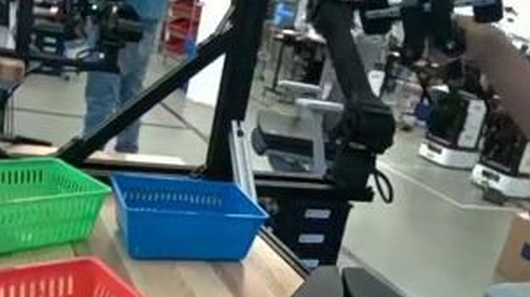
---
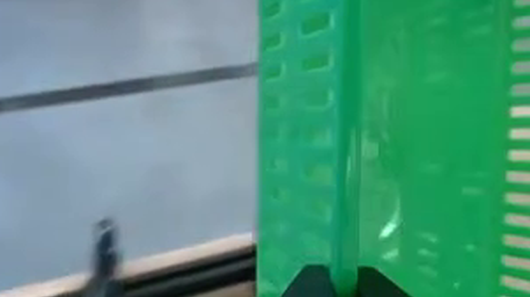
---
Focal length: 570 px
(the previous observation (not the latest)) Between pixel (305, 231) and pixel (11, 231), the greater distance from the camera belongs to pixel (305, 231).
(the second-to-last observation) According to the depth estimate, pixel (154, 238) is 588 mm from the camera.
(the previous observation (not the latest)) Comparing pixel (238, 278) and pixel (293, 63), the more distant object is pixel (293, 63).
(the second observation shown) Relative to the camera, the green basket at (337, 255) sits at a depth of 98 mm.
